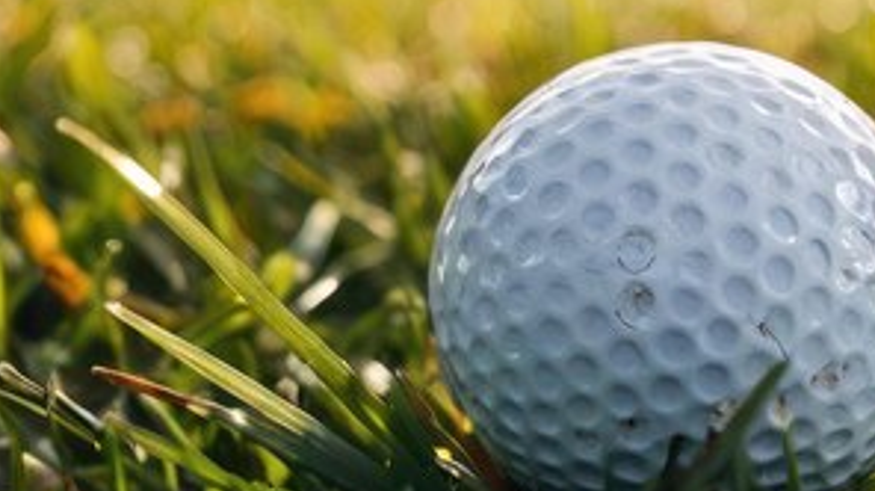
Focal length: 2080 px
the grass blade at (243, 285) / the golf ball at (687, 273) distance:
3.7 cm.
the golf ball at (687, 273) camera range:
17.4 cm.
